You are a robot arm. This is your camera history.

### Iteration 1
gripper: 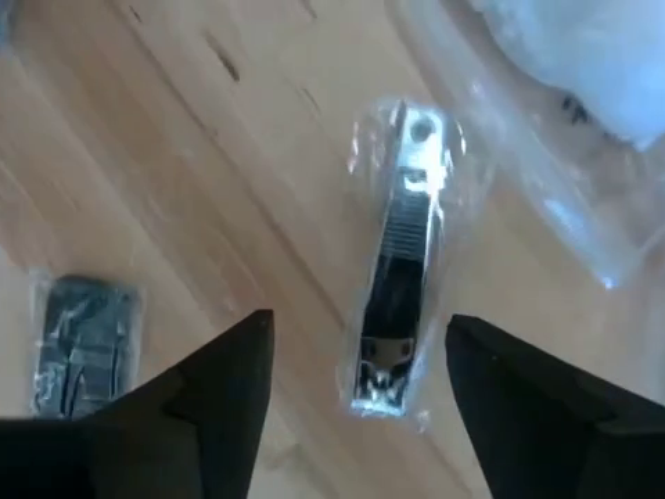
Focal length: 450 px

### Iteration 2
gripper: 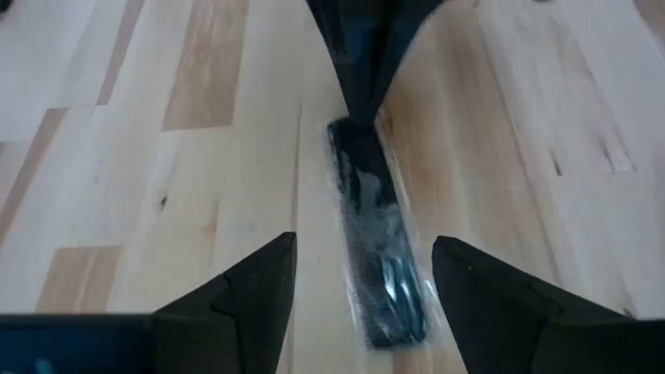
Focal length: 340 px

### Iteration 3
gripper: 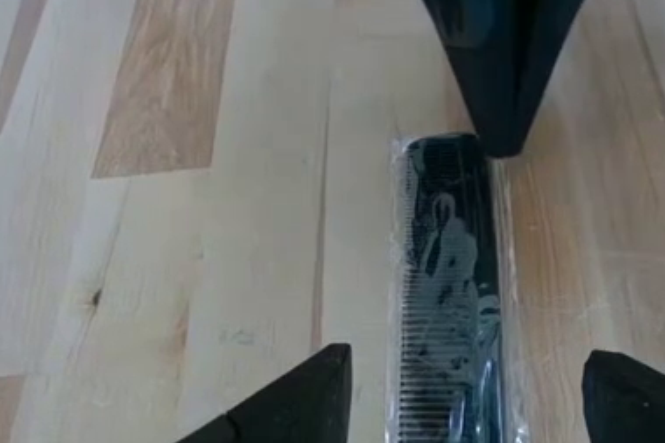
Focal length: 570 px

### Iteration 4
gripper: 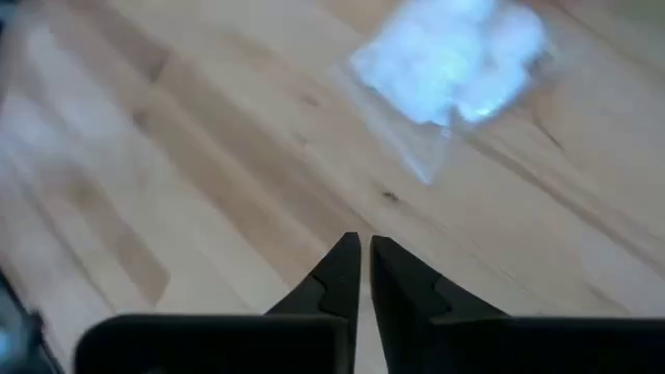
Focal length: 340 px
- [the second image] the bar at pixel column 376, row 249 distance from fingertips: 5.8 cm
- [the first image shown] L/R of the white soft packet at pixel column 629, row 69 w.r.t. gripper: Right
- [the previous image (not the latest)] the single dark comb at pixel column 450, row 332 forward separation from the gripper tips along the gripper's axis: 5.6 cm
